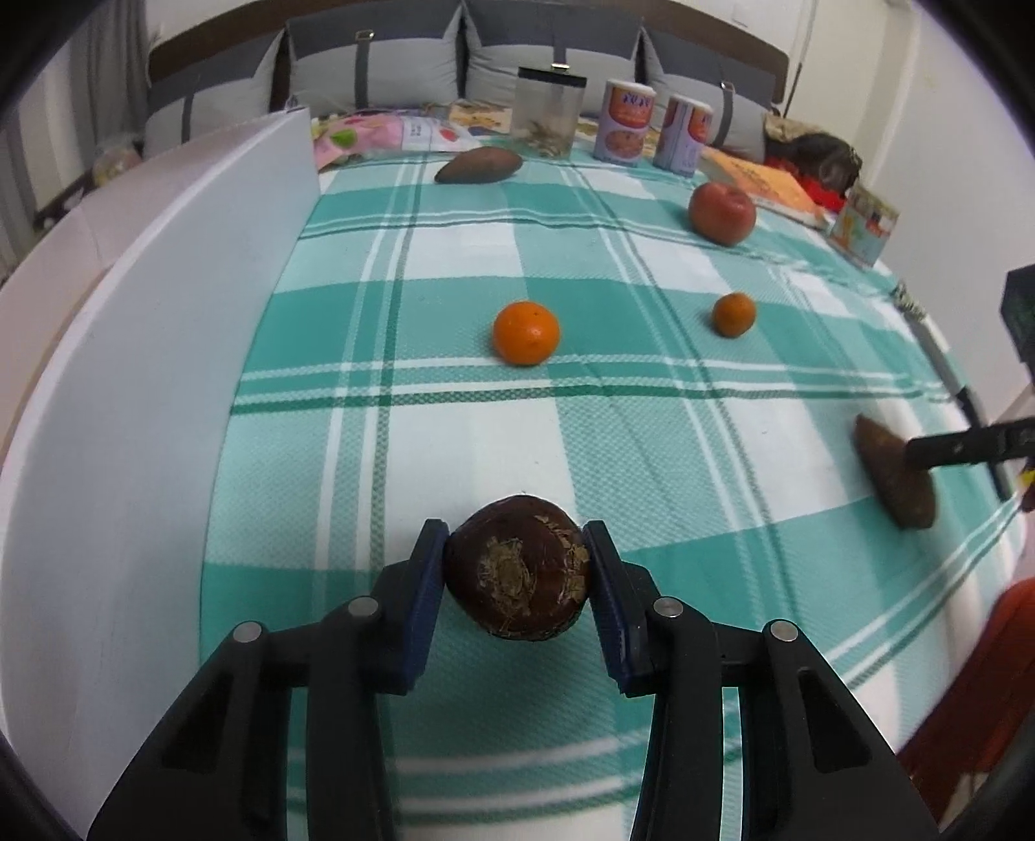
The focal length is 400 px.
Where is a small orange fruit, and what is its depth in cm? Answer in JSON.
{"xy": [526, 331], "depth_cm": 18.4}
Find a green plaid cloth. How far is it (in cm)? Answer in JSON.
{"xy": [375, 416], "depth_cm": 17.4}
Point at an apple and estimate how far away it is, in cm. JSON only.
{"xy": [720, 211], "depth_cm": 28.9}
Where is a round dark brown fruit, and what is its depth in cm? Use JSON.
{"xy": [515, 565], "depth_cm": 9.7}
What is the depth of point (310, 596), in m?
0.126
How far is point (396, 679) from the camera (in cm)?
6.3
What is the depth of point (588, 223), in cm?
29.9
